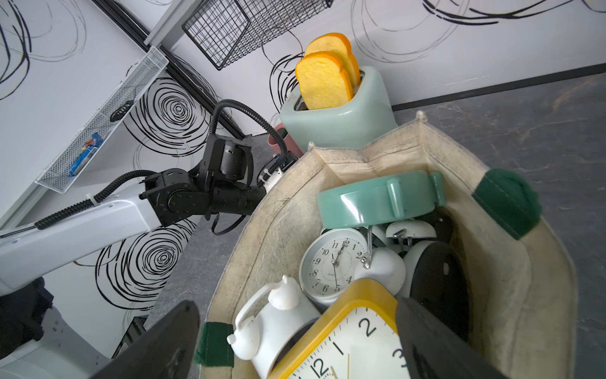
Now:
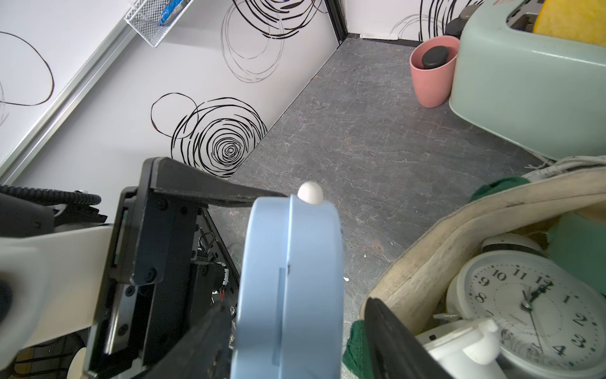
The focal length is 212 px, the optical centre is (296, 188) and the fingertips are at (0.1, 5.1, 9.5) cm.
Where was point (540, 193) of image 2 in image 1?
[288, 189]
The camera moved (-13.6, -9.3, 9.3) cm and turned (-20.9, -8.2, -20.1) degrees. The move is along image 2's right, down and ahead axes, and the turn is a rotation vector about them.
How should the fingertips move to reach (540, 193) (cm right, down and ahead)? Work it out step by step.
Same point in image 1: (288, 189)
Lens distortion: small
Corrected for the turn = (288, 189) rotated by (20.9, 8.2, 20.1) degrees = (333, 112)
Shift in x = 333 - 540 = -207 px
Pixels from centre = 333 - 296 = 37 px
Depth = (focal length * move right - pixels from centre * move ahead) / shift = (212 * (-13.6) - 37 * 9.3) / (-207) = (-2883.2 - 344.1) / (-207) = -3227.3 / (-207) = 15.6 cm
Right of the camera = (x - centre x) * depth / focal length = (540 - 296) * 15.6 / 212 = 18.0 cm
Down from the camera = (y - centre y) * depth / focal length = (193 - 188) * 15.6 / 212 = 0.4 cm
From the fingertips = (right, down, depth) - fingertips = (18.0, 0.4, 15.6) - (0.1, 5.1, 9.5) = (17.9, -4.7, 6.1) cm
Would closing now pinch that exact spot? no
